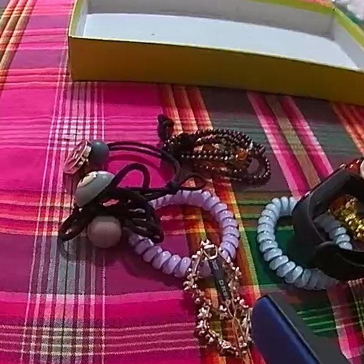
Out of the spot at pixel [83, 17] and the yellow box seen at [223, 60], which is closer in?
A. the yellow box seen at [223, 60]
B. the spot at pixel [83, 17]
A. the yellow box seen at [223, 60]
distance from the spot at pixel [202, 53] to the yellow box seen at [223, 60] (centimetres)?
1.6 cm
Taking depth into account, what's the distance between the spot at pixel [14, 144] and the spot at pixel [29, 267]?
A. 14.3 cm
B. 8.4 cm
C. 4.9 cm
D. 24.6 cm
B. 8.4 cm
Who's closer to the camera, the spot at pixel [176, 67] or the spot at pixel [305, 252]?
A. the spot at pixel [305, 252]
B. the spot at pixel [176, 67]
A. the spot at pixel [305, 252]
